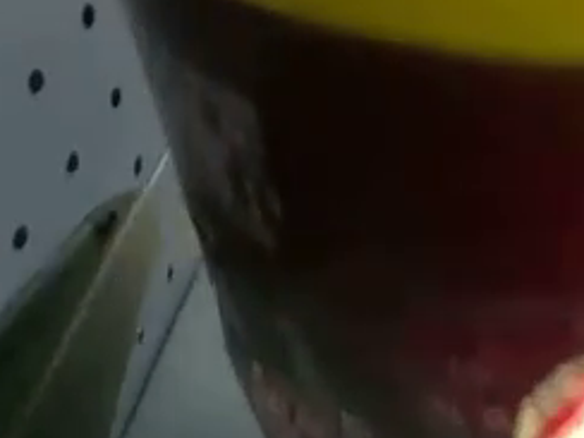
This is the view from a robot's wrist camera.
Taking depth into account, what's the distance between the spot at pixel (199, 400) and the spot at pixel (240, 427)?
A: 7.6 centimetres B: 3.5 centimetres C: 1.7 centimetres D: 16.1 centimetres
C
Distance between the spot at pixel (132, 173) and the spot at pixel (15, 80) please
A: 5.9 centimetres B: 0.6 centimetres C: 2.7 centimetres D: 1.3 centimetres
A
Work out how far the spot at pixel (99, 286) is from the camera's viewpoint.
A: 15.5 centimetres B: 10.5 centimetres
B
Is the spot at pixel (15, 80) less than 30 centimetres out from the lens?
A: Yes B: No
A
